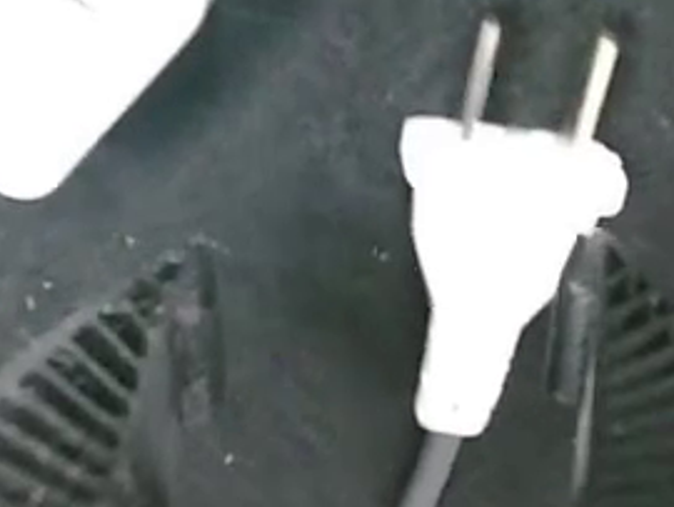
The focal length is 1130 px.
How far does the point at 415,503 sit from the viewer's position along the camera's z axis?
0.506 ft

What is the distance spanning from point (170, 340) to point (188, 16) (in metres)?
0.033

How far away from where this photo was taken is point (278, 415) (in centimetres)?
14.7

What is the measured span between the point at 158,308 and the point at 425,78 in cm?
4.0

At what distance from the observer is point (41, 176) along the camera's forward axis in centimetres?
11.1

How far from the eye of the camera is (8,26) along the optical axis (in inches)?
4.15

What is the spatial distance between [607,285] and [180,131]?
0.164ft

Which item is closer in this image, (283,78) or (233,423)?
(283,78)

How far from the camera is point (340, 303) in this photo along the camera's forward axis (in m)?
0.140

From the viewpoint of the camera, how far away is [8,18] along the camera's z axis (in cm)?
10.5

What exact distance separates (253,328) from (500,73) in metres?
0.043

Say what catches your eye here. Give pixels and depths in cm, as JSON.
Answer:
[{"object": "loose plug", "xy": [495, 223], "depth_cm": 13.3}]

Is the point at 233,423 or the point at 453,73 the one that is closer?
the point at 453,73

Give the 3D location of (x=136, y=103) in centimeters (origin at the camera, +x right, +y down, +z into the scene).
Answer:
(-2.3, -1.7, 12.7)

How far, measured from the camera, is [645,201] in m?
0.136

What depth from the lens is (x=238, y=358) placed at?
0.469 ft

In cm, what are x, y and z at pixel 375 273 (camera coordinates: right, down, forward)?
(0.5, 0.2, 13.9)
